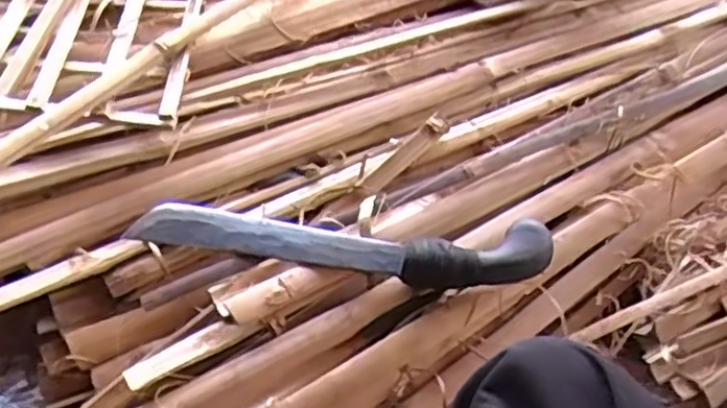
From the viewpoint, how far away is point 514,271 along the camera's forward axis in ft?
2.134

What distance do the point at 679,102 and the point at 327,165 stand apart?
396 mm

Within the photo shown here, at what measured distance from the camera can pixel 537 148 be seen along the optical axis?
0.772 meters

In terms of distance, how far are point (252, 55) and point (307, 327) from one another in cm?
34.1

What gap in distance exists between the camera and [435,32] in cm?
85.9

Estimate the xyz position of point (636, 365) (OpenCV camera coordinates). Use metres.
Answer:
(0.267, 0.158, 0.711)

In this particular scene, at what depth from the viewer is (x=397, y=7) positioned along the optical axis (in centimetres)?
87.9

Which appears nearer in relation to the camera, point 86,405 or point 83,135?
point 86,405

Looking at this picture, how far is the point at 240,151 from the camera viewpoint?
753 mm

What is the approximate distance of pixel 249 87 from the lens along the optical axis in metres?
0.793

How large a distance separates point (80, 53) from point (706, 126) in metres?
0.682

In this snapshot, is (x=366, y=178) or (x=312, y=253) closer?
(x=312, y=253)

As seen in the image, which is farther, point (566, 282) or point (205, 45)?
point (205, 45)

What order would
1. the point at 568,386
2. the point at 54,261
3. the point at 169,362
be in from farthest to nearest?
the point at 54,261 > the point at 169,362 > the point at 568,386

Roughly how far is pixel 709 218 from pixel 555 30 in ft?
0.956

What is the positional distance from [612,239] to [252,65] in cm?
42.9

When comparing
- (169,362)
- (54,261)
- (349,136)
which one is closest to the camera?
(169,362)

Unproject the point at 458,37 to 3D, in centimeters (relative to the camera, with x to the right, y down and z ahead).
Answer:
(10.9, -19.3, 85.9)

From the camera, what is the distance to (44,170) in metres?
0.707

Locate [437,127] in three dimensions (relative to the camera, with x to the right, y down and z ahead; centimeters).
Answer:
(7.6, -7.9, 76.4)

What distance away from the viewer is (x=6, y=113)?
0.708m

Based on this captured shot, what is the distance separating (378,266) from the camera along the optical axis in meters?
0.661

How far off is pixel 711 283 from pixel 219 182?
1.597ft
